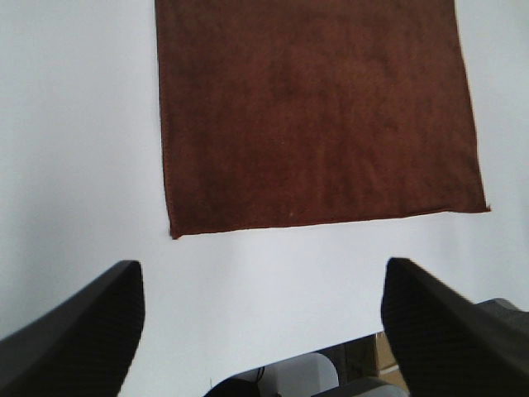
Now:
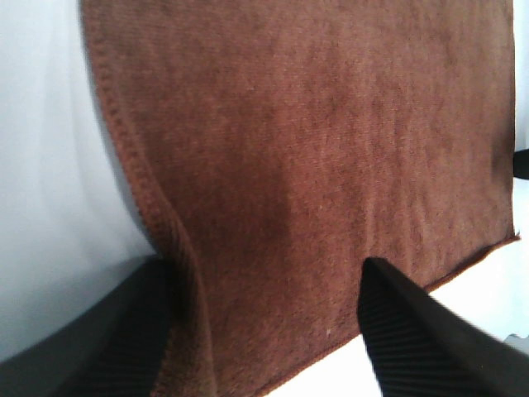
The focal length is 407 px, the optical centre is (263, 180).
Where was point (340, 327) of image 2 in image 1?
[300, 214]
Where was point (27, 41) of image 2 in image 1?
[140, 55]
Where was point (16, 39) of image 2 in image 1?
[137, 54]
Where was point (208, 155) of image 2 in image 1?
[213, 105]
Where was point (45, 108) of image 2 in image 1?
[145, 78]
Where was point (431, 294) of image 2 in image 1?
[384, 222]
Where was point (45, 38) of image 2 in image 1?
[146, 54]
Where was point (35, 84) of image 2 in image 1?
[142, 69]
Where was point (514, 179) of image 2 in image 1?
[482, 165]
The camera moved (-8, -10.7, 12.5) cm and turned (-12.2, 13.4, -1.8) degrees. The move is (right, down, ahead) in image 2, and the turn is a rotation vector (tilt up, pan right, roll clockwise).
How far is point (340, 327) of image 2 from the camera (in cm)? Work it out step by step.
Match in image 1: (300, 214)
Lens distortion: small
Without the rotation = (300, 214) rotated by (12.2, -13.4, 1.8) degrees = (204, 126)
Disparity in y = 126 - 327 = -201 px
Pixels from centre = 126 - 180 = -54 px
Depth = (focal length * move down - pixels from centre * move ahead) / disparity = (407 * (-10.7) - (-54) * 12.5) / (-201) = (-4354.9 - (-675)) / (-201) = -3679.9 / (-201) = 18.3 cm
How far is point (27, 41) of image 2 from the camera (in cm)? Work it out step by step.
Match in image 1: (140, 55)
Lens distortion: small
Without the rotation = (140, 55) rotated by (12.2, -13.4, 1.8) degrees = (12, -77)
Disparity in y = -77 - 41 = -118 px
Pixels from centre = -77 - 180 = -257 px
Depth = (focal length * move down - pixels from centre * move ahead) / disparity = (407 * (-10.7) - (-257) * 12.5) / (-118) = (-4354.9 - (-3212.5)) / (-118) = -1142.4 / (-118) = 9.7 cm
